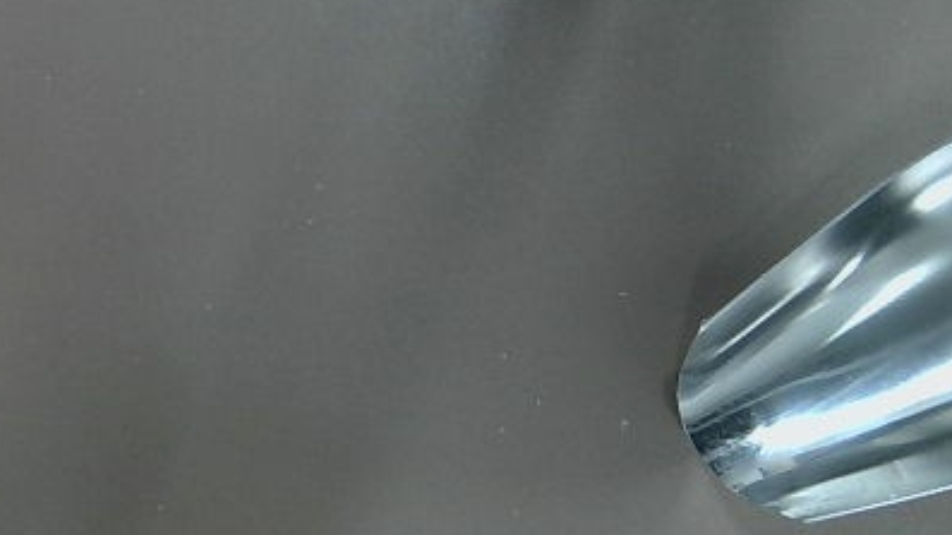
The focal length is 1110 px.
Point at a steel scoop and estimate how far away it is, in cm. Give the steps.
Position in the image: (900, 361)
Edge pixels: (861, 201), (938, 491)
Apparent size = √((938 - 861)² + (491 - 201)²) = 300 px
Actual size ≈ 9.2 cm
Distance = focal length · actual size / apparent size = 1110 · 9.2 / 300 = 34.0 cm
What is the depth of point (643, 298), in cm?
36.4
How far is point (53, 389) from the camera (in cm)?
36.8
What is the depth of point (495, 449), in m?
0.362
